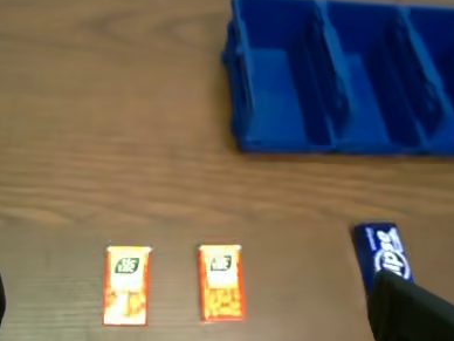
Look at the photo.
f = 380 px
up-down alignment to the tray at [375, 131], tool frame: 4 in down
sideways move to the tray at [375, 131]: 8 in right
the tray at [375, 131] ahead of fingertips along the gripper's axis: 13 in
